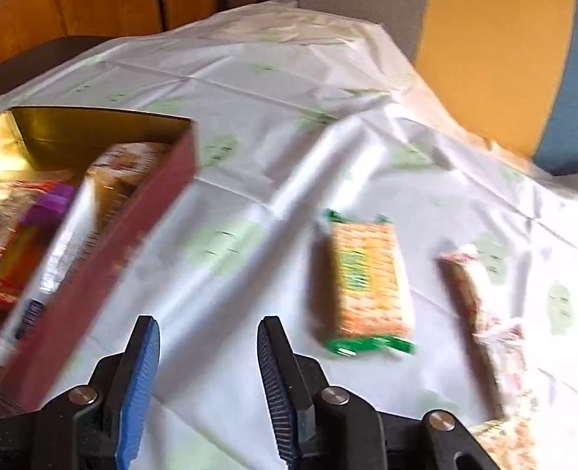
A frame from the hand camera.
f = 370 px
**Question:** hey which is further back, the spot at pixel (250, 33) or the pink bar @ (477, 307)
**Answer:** the spot at pixel (250, 33)

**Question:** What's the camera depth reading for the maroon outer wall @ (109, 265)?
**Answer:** approx. 21.9 cm

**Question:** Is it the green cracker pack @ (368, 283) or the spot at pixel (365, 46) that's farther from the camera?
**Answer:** the spot at pixel (365, 46)

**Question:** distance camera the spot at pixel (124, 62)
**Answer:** approx. 53.0 cm

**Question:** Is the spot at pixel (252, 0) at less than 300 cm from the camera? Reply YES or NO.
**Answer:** YES

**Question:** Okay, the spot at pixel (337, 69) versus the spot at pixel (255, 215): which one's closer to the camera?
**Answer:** the spot at pixel (255, 215)

